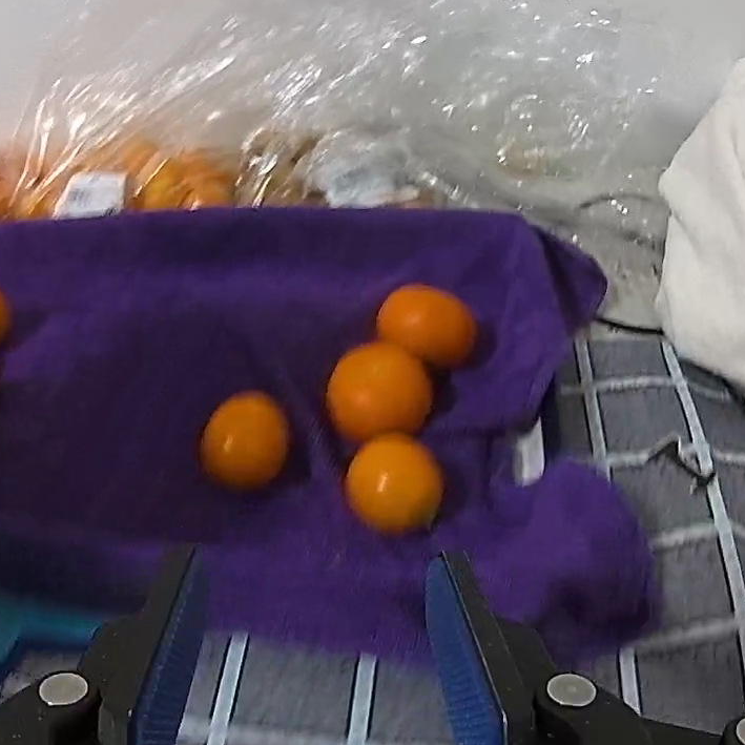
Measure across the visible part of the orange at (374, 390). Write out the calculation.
True span ≈ 3.9 cm
Edges: (326, 398), (430, 382)
Apparent span = √((430 − 326)² + (398 − 382)²) = 105 px
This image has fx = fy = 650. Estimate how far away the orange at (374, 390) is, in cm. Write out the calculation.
Distance from the camera = focal length × true span / apparent span = 650 × 3.9 / 105 = 24.1 cm
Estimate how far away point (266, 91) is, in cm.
38.9
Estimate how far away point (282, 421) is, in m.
0.236
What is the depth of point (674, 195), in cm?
29.0
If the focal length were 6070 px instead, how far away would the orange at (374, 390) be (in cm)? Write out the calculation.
Distance from the camera = focal length × true span / apparent span = 6070 × 3.9 / 105 = 225.5 cm
